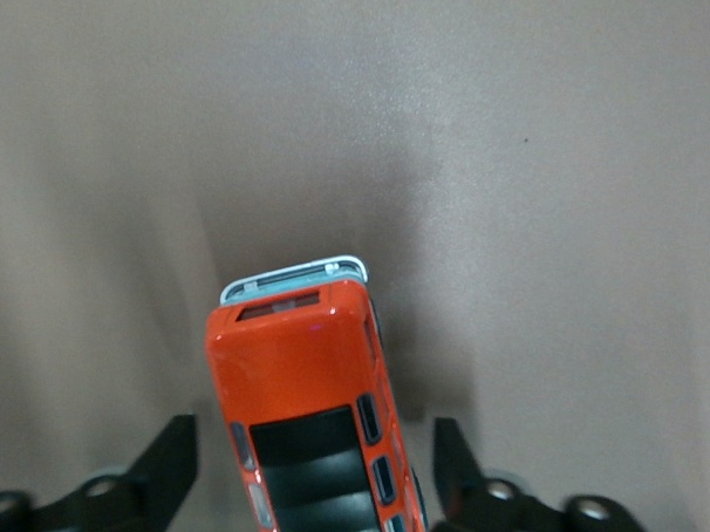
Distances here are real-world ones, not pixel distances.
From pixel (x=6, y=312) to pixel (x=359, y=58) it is 0.157 m.
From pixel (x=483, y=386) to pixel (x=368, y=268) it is 0.064 m.
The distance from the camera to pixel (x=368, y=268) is 0.165 m.
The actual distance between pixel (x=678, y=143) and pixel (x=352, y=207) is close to 0.120 m.
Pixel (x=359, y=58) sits 0.155 m from the camera.
